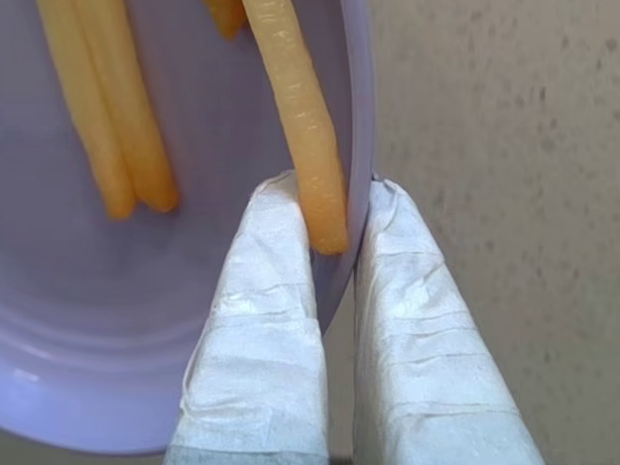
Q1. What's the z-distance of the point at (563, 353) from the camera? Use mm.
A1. 251 millimeters

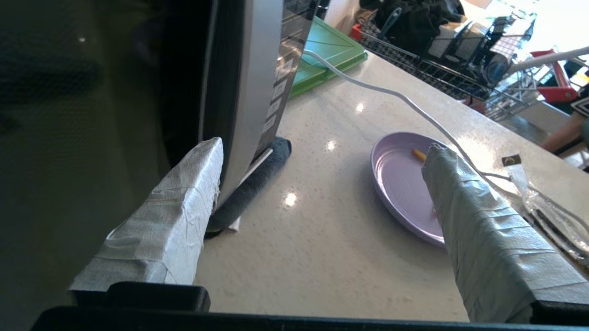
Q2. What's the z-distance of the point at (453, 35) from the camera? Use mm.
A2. 979 millimeters

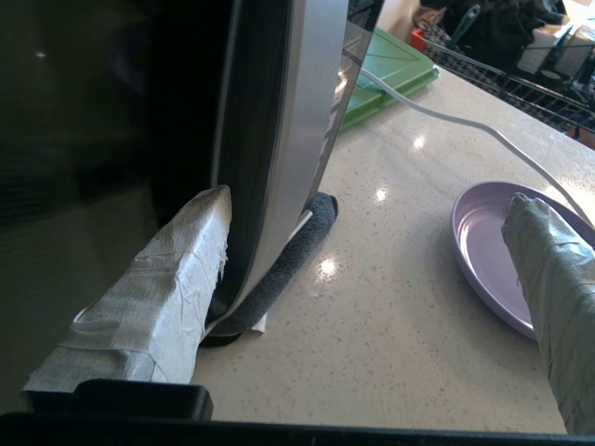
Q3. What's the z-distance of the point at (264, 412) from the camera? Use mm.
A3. 237 millimeters

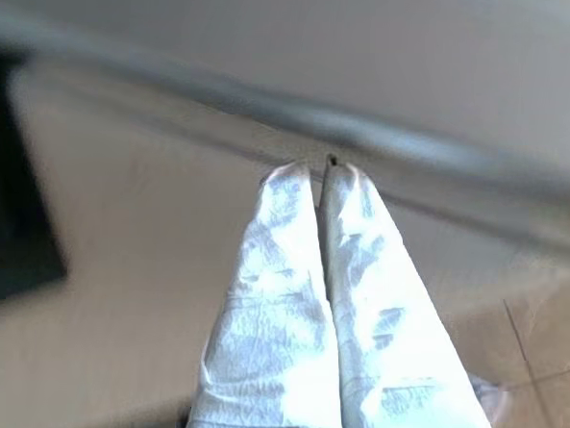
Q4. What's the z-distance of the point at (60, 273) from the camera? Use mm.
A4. 404 millimeters

